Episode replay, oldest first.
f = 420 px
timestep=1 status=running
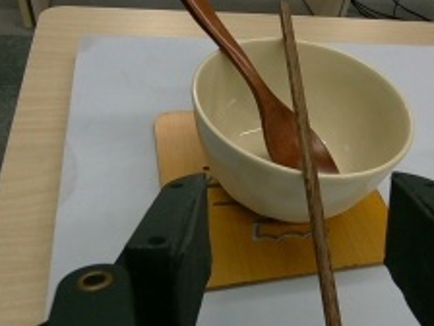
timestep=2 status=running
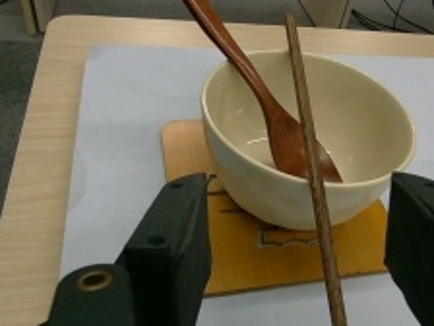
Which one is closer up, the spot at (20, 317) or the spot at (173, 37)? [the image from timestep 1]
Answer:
The spot at (20, 317).
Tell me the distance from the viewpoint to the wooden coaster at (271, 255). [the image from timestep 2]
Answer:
23.6 cm.
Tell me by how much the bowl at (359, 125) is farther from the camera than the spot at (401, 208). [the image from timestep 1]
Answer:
17.1 cm.
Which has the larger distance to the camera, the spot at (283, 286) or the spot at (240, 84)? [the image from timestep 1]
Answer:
The spot at (240, 84).
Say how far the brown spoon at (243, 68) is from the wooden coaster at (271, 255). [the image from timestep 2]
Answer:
11.0 cm.
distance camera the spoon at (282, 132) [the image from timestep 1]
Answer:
24.3 cm.
